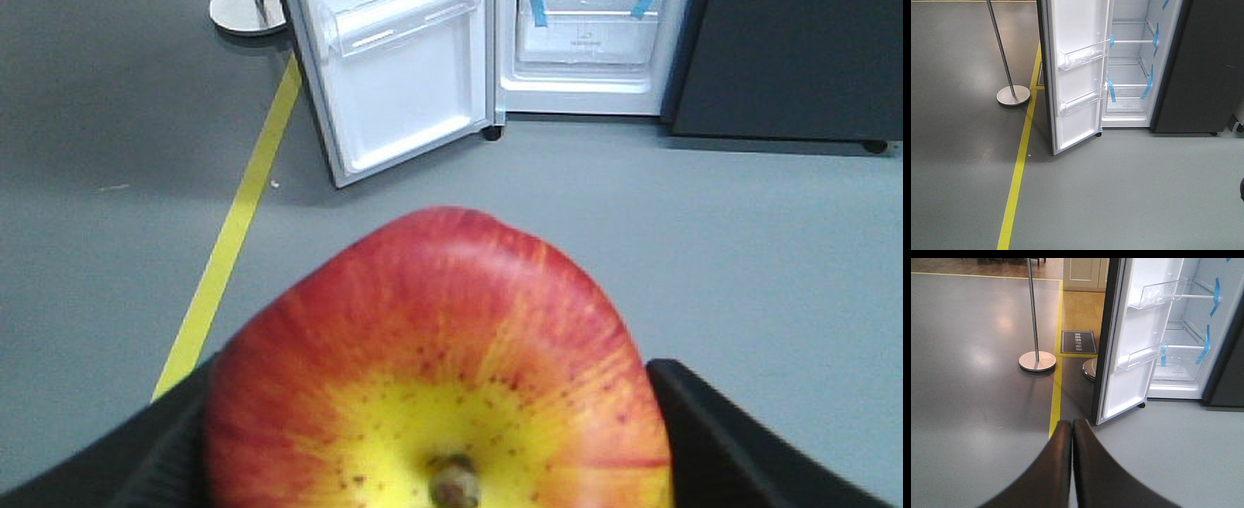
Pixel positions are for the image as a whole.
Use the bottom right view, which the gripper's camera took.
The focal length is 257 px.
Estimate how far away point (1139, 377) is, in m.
1.328
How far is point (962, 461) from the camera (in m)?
1.161
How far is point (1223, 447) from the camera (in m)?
1.284
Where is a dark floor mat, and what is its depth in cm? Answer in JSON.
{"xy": [1078, 342], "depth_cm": 222.4}
